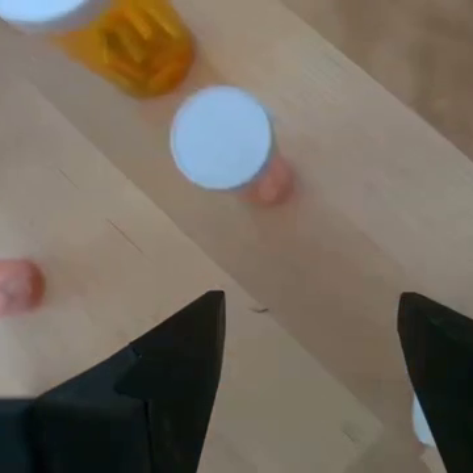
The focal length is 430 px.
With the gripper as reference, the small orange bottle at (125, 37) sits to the left.
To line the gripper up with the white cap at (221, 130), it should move 0.9 inches left and 1.7 inches up.
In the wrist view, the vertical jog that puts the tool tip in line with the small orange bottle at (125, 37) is 2.7 inches up.
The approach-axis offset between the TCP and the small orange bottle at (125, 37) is 3.0 inches.
